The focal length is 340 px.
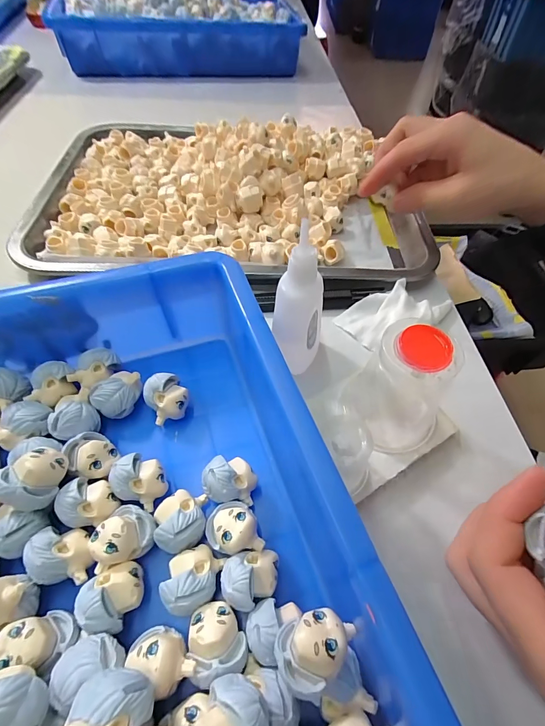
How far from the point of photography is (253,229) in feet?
1.035

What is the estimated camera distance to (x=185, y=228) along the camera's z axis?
313 millimetres

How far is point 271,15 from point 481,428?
0.732m

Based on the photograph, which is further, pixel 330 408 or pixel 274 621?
pixel 330 408

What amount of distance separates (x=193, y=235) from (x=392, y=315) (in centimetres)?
18.2

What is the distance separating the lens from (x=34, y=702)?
10.3 centimetres

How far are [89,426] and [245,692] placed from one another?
149mm

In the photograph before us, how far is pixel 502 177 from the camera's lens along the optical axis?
0.244 metres

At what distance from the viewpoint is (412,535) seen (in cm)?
16.8

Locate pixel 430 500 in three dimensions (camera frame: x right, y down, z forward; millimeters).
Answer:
(92, 81, 181)

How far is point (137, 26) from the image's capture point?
538 mm

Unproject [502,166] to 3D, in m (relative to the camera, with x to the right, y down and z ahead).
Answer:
(0.161, -0.133, 0.241)

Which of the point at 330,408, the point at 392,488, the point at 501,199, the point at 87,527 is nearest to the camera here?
the point at 87,527

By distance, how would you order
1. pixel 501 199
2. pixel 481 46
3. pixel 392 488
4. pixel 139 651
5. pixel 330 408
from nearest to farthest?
pixel 139 651, pixel 392 488, pixel 330 408, pixel 501 199, pixel 481 46

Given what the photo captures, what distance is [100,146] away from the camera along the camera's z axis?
39.5cm

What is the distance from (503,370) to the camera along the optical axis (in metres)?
0.550

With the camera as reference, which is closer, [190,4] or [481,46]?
[190,4]

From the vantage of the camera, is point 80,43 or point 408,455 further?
point 80,43

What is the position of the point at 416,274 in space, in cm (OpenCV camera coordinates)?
(12.0, -7.0, 28.0)

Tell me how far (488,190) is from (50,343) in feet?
1.020

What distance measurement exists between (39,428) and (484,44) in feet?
9.303

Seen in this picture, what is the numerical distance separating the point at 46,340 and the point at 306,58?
0.670 metres

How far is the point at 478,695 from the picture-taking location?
0.409ft
